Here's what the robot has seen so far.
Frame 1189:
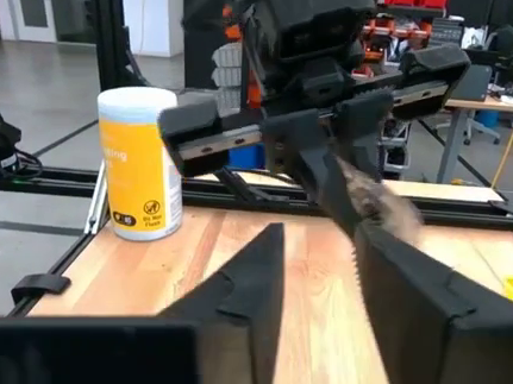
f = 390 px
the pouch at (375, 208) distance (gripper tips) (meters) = 0.100
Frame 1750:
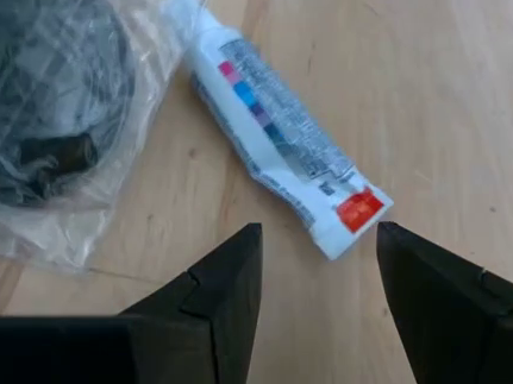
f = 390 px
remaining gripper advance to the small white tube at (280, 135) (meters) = 0.023
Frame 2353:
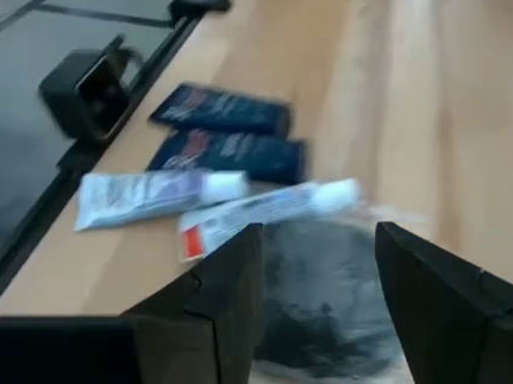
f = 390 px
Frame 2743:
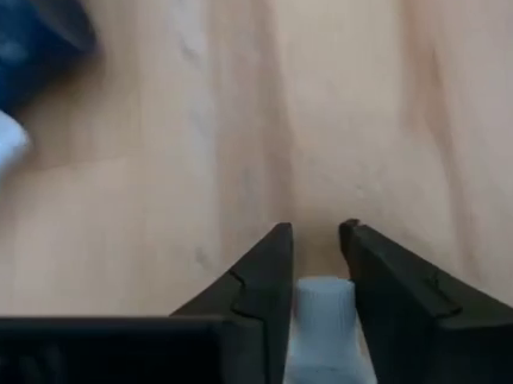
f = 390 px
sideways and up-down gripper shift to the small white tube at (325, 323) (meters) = 0.001 right, 0.014 down
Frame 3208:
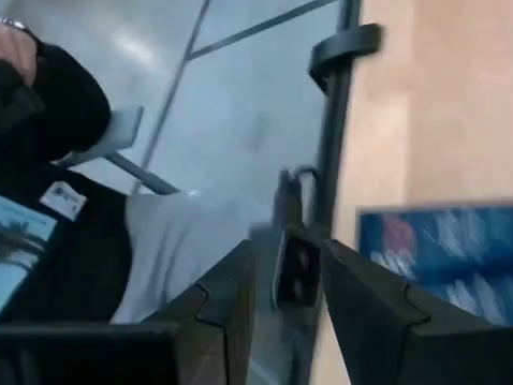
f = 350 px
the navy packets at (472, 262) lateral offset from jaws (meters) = 0.088 right
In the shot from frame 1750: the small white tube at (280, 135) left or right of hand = left
